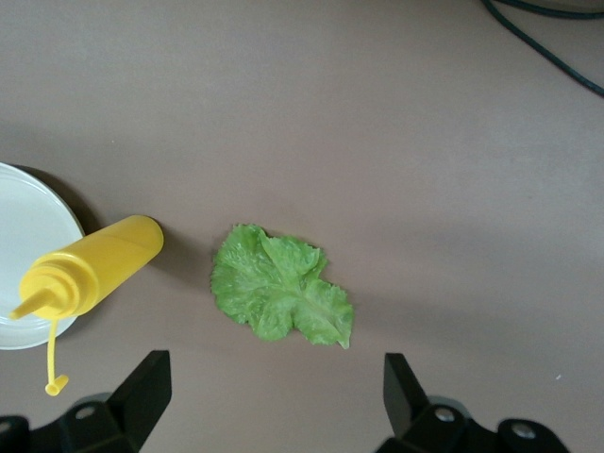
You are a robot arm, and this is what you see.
Which is closer to where the photo was taken from, the surface at (161, 47) or the surface at (262, 365)?
Options: the surface at (262, 365) | the surface at (161, 47)
the surface at (161, 47)
how far is it the surface at (64, 66) to the lettuce near (281, 295)
Options: 17.8 cm | 30.3 cm | 10.5 cm
30.3 cm
The lettuce near (281, 295) is how far from the camera?
Options: 11.7 cm | 66.7 cm | 37.3 cm | 20.9 cm
37.3 cm
Range to the surface at (267, 148)?
Options: 35.5 cm | 17.3 cm
35.5 cm
